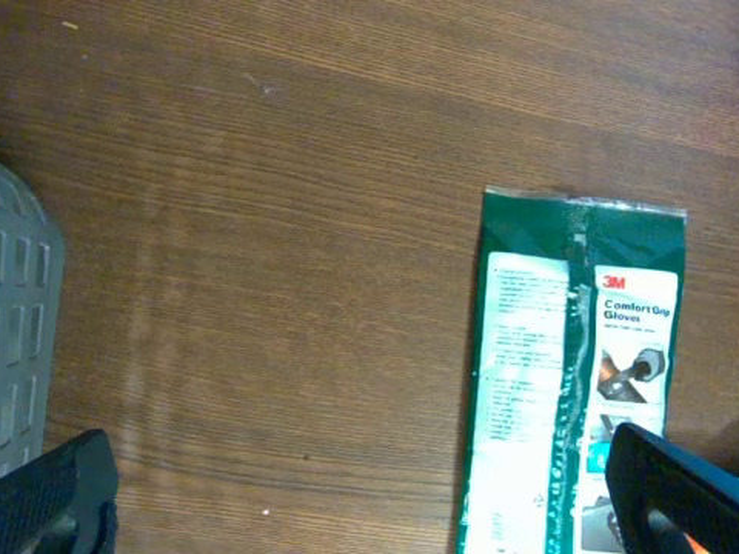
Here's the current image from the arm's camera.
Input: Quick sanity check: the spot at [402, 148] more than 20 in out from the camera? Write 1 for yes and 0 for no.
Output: 0
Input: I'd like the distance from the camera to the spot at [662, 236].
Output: 34.1 cm
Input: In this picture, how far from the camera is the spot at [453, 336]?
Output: 32.7 cm
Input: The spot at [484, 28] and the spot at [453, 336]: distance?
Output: 21.0 cm
